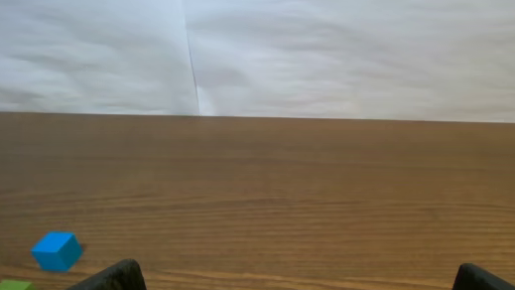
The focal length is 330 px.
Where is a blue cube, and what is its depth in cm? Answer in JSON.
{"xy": [56, 250], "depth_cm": 30.6}
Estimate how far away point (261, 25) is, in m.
0.544
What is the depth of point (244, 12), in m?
0.534
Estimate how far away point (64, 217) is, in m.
0.387
